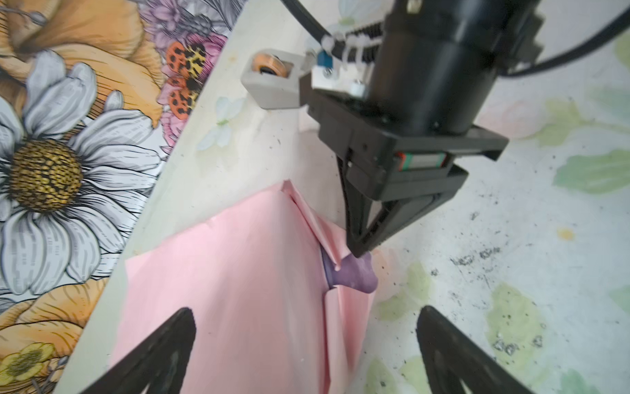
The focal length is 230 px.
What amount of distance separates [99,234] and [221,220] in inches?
14.98

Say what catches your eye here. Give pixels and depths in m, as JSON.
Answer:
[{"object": "grey block-shaped tape dispenser", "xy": [271, 79], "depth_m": 0.291}]

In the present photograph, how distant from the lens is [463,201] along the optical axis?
18.9cm

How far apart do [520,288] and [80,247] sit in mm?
591

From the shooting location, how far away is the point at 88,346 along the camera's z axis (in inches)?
14.38

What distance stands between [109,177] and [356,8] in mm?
484

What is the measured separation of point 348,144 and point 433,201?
61 mm

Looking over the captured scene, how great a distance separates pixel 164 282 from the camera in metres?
0.206

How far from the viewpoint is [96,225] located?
1.313ft

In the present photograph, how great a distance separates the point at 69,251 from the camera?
14.94 inches

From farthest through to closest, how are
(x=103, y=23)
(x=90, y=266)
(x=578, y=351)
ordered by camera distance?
(x=90, y=266) → (x=103, y=23) → (x=578, y=351)

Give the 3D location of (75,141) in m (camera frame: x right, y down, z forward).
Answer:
(-0.384, -0.083, 0.355)

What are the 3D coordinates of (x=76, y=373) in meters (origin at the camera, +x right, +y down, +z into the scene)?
(-0.371, 0.257, 0.356)

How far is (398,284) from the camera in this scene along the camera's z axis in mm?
193

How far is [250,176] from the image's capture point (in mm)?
314

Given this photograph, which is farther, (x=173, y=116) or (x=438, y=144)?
(x=173, y=116)

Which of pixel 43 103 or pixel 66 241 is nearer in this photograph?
pixel 43 103

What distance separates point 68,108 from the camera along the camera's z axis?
339mm
